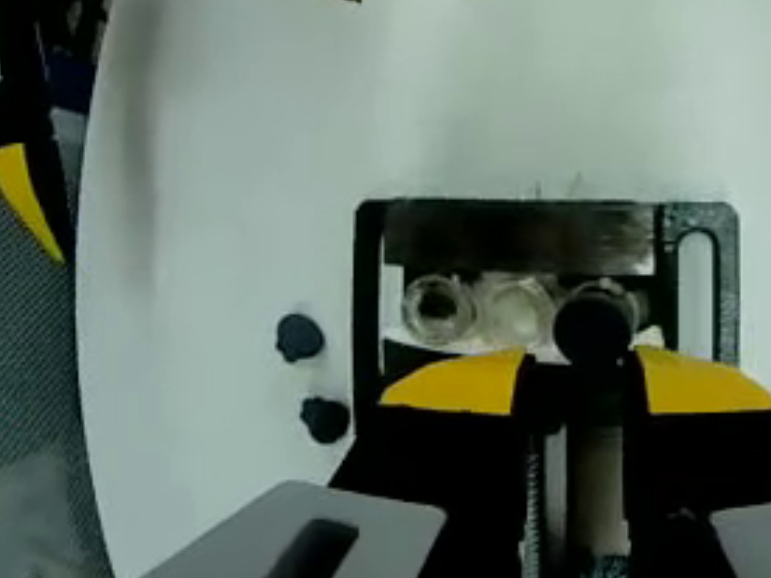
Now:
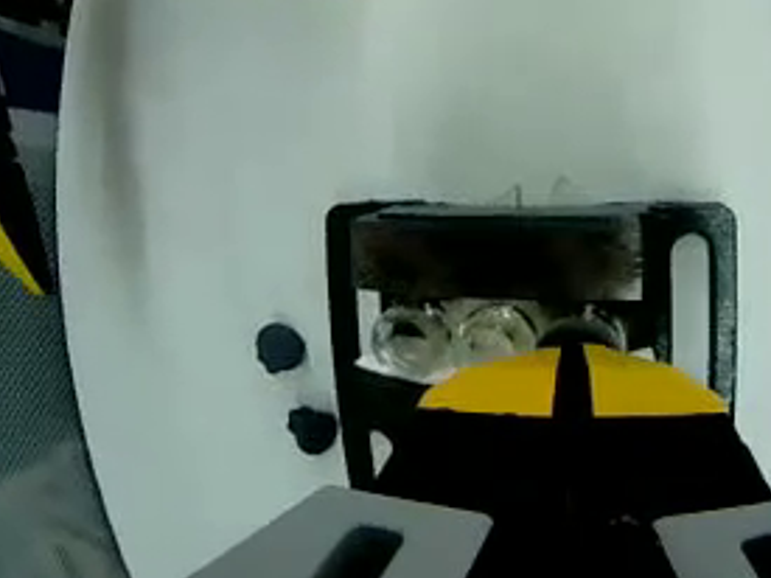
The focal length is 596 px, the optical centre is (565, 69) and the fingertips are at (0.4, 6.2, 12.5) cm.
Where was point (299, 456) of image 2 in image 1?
[309, 445]
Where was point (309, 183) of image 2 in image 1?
[332, 185]
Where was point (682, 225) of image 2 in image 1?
[688, 223]
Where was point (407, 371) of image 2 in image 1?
[434, 342]
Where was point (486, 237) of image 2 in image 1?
[515, 213]
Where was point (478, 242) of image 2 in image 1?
[507, 218]
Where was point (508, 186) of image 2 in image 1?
[529, 184]
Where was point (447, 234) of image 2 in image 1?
[475, 211]
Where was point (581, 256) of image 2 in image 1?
[599, 233]
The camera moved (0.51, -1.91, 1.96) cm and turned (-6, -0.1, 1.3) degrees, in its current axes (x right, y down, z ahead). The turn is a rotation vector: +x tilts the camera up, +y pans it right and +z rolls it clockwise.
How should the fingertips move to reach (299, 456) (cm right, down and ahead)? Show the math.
Match in image 1: (309, 445)
Lens distortion: too large to triangulate
Depth by eye ≈ 18.1 cm
Right of the camera ≈ -10.5 cm
Down from the camera ≈ 15.2 cm
Offset = (right, down, depth) − fingertips = (-10.5, 15.2, 18.1) − (0.4, 6.2, 12.5) = (-10.9, 9.0, 5.6) cm
Would closing now pinch that exact spot? no
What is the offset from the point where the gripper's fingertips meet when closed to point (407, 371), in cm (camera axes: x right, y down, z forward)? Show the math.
Match in image 1: (434, 342)
Lens distortion: too large to triangulate
Depth by eye ≈ 13.8 cm
Right of the camera ≈ -4.1 cm
Down from the camera ≈ 7.9 cm
Offset = (right, down, depth) − fingertips = (-4.1, 7.9, 13.8) − (0.4, 6.2, 12.5) = (-4.5, 1.7, 1.3) cm
Would closing now pinch that exact spot? maybe
